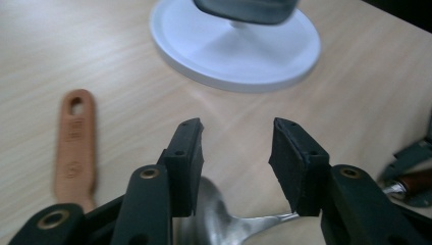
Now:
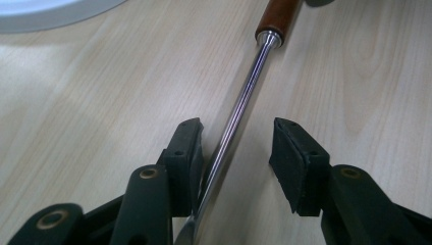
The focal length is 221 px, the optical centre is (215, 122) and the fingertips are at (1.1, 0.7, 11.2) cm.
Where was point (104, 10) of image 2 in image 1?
[262, 92]
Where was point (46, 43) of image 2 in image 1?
[224, 97]
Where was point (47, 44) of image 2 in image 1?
[225, 98]
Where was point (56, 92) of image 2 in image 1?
[224, 130]
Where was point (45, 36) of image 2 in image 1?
[225, 93]
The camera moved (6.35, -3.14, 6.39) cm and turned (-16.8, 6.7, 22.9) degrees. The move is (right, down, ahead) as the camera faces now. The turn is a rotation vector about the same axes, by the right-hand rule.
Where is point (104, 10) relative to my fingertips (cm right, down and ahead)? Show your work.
Match in image 1: (262, 92)
Lens distortion: small
Corrected for the turn = (262, 92) rotated by (16.8, -6.7, -22.9) degrees = (209, 11)
Parallax in x = 209 − 104 = 105 px
Pixels from centre = 209 − 215 = -6 px
Depth = (focal length × move right − pixels from centre × move ahead) / parallax = (221 × 6.35 − (-6) × 6.39) / 105 = (1403.35 − (-38.34)) / 105 = 1441.69 / 105 = 13.7 cm
Right of the camera = (x − centre x) × depth / focal length = (104 − 215) × 13.7 / 221 = -6.9 cm
Down from the camera = (y − centre y) × depth / focal length = (10 − 122) × 13.7 / 221 = -6.9 cm
From the fingertips = (right, down, depth) − fingertips = (-6.9, -6.9, 13.7) − (1.1, 0.7, 11.2) = (-8.0, -7.6, 2.5) cm
If I closed now, would that point be between the fingertips? no
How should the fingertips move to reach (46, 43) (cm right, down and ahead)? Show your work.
Match in image 1: (224, 97)
Lens distortion: small
Corrected for the turn = (224, 97) rotated by (16.8, -6.7, -22.9) degrees = (173, 32)
Parallax in x = 173 − 46 = 127 px
Pixels from centre = 173 − 215 = -42 px
Depth = (focal length × move right − pixels from centre × move ahead) / parallax = (221 × 6.35 − (-42) × 6.39) / 127 = (1403.35 − (-268.38)) / 127 = 1671.73 / 127 = 13.2 cm
Right of the camera = (x − centre x) × depth / focal length = (46 − 215) × 13.2 / 221 = -10.1 cm
Down from the camera = (y − centre y) × depth / focal length = (43 − 122) × 13.2 / 221 = -4.7 cm
From the fingertips = (right, down, depth) − fingertips = (-10.1, -4.7, 13.2) − (1.1, 0.7, 11.2) = (-11.2, -5.4, 2.0) cm
If I closed now, would that point be between the fingertips? no
